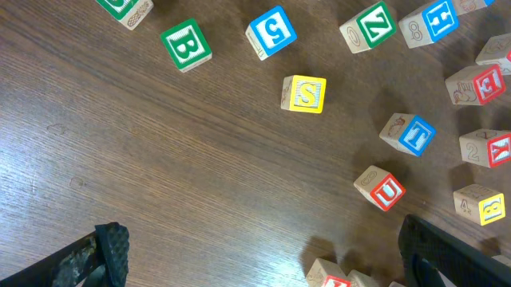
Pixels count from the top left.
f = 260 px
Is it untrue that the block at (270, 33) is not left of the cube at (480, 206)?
Yes
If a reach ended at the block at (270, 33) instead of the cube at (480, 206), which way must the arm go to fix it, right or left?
Right
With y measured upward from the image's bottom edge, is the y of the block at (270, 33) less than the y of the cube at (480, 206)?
No
